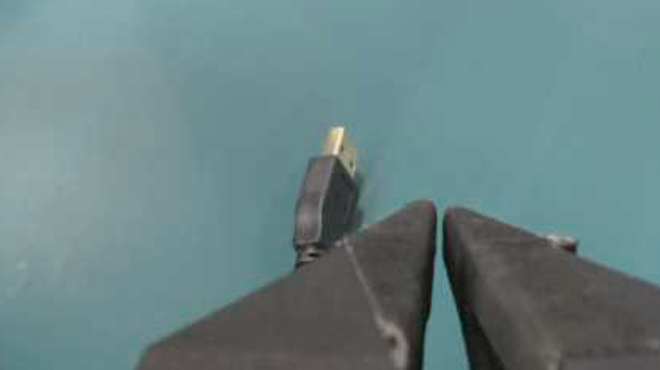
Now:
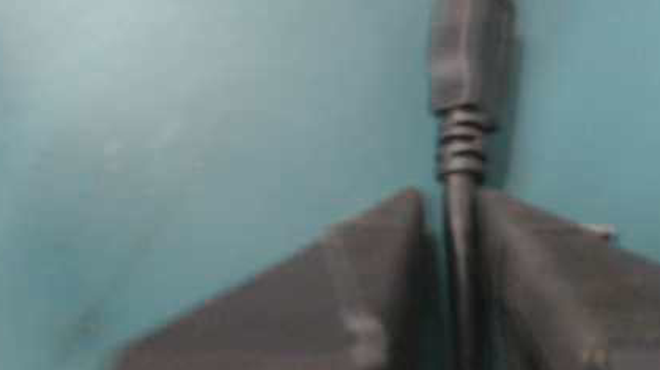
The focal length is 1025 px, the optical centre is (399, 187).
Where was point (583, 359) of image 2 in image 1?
on the gripper
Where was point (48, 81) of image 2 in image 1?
[30, 281]
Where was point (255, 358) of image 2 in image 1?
on the gripper
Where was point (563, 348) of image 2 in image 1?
on the gripper
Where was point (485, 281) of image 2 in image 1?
moved
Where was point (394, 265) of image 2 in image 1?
on the gripper
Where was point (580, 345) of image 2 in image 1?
on the gripper
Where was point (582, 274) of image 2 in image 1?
on the gripper
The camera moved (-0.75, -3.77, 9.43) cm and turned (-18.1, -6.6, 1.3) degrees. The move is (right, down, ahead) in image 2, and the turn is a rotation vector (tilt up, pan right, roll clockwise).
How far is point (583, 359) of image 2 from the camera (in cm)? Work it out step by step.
Same point in image 1: it moves with the camera, so can't triangulate
Depth by eye: about 9.9 cm
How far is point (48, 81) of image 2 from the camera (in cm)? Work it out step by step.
Same point in image 1: (30, 281)
Lens distortion: small
Without the rotation = (30, 281) rotated by (18.1, 6.6, -1.3) degrees = (152, -38)
Parallax in y = -38 - 81 = -119 px
Pixels from centre = -38 - 187 = -225 px
Depth = (focal length * move down - pixels from centre * move ahead) / parallax = (1025 * (-3.77) - (-225) * 9.43) / (-119) = (-3864.25 - (-2121.75)) / (-119) = -1742.5 / (-119) = 14.6 cm
